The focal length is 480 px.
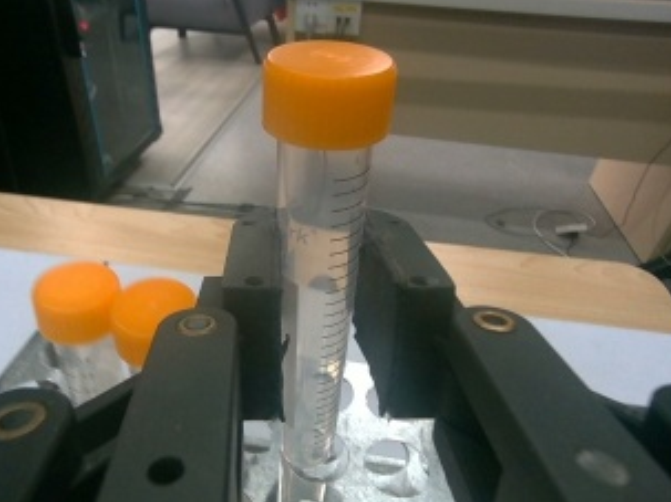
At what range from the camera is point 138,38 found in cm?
162.6

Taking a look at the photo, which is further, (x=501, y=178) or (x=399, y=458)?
(x=501, y=178)

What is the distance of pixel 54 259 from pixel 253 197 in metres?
1.46

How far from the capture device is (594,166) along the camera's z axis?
82.66 inches

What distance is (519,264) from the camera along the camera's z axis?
15.48 inches

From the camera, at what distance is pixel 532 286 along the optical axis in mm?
371

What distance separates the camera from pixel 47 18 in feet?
3.77

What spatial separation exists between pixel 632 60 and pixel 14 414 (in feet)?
4.86

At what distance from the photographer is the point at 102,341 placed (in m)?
0.12

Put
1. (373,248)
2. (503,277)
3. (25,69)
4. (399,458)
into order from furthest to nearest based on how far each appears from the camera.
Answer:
(25,69) > (503,277) > (399,458) > (373,248)

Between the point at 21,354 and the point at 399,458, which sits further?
the point at 21,354

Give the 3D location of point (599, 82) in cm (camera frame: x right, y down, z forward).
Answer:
(65.4, -42.2, 128.3)

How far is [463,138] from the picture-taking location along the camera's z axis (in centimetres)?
141.2

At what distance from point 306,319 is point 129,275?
0.830ft

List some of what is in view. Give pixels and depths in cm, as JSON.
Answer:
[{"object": "tube", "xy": [322, 312], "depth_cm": 9.1}]

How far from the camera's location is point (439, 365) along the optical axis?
0.267ft

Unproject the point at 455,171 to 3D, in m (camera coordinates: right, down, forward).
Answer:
(0.486, -0.330, 2.063)

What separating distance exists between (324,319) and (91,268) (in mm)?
67
